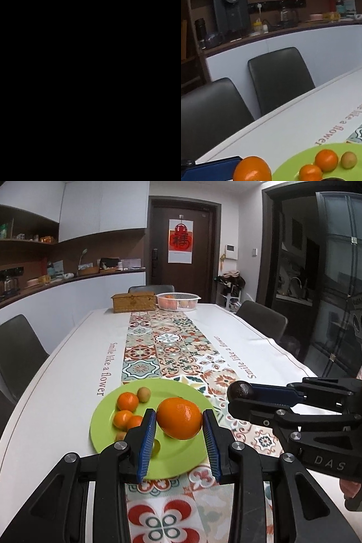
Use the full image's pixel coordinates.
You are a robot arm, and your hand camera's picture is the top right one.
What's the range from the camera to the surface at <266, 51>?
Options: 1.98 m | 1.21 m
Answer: 1.21 m
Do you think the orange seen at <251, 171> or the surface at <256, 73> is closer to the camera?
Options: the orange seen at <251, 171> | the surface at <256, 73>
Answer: the orange seen at <251, 171>
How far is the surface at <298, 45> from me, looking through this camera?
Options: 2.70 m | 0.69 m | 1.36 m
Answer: 1.36 m
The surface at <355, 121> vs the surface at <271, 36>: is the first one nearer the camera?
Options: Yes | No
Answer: Yes
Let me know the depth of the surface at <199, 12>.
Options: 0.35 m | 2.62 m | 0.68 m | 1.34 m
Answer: 1.34 m
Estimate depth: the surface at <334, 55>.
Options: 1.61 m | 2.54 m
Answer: 1.61 m
